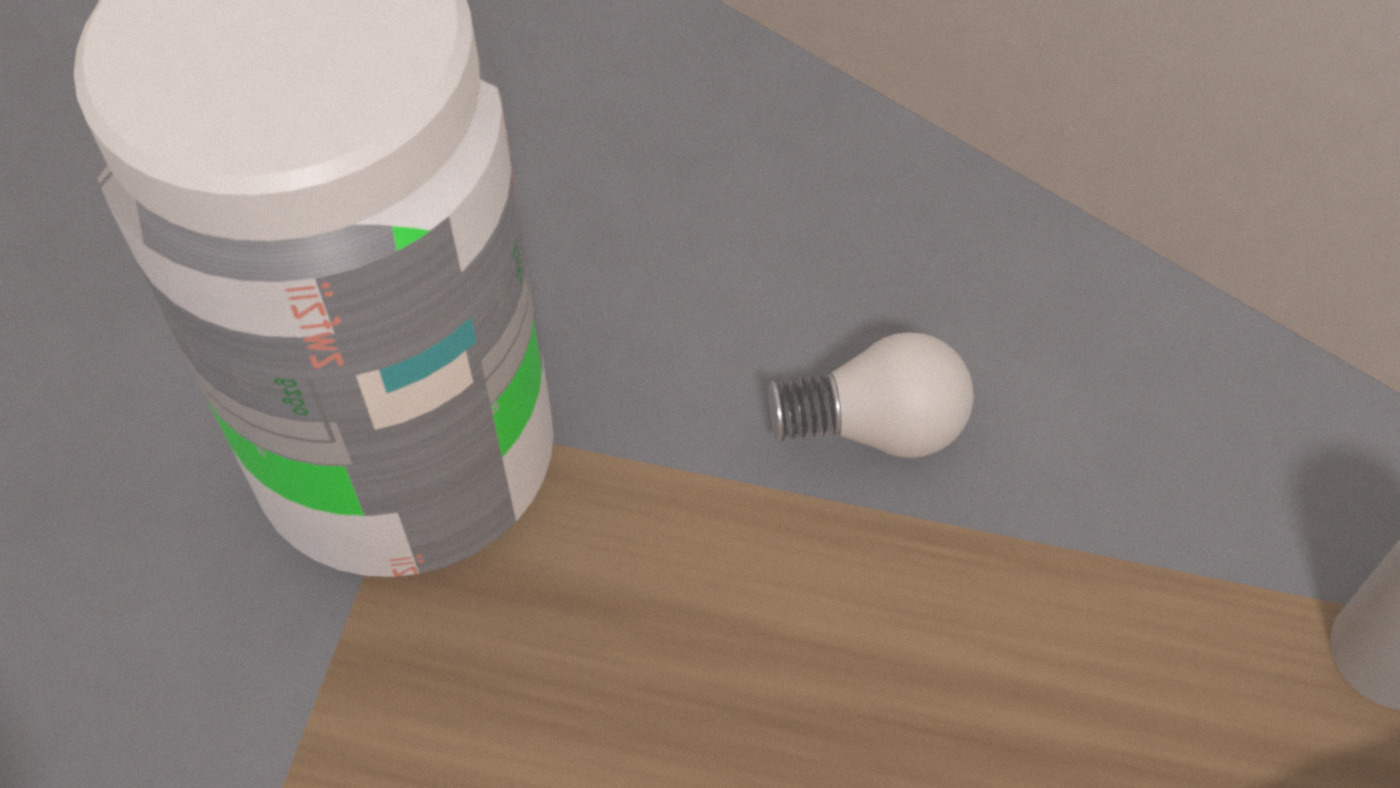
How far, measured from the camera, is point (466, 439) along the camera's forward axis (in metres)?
0.303

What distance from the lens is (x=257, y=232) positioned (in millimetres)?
240

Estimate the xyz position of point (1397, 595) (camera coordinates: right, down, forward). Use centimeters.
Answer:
(13.3, 3.8, 30.0)

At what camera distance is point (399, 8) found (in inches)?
9.84

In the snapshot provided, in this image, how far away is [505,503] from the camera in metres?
0.332

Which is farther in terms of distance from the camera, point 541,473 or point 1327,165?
point 1327,165

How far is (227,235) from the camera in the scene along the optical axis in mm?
241

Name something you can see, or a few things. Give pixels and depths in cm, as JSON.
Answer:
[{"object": "jar", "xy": [333, 259], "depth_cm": 24.6}]

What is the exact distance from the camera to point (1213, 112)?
83.0cm

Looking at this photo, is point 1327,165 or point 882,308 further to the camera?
point 1327,165

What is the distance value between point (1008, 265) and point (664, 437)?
0.319 ft

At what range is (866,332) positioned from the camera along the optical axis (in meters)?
0.376

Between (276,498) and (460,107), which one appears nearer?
(460,107)

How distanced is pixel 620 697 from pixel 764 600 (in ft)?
0.123

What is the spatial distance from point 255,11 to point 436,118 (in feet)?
0.119

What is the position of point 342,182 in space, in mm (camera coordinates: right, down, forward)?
(-53, -32, 235)

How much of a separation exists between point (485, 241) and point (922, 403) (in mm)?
111

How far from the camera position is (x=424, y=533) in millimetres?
322
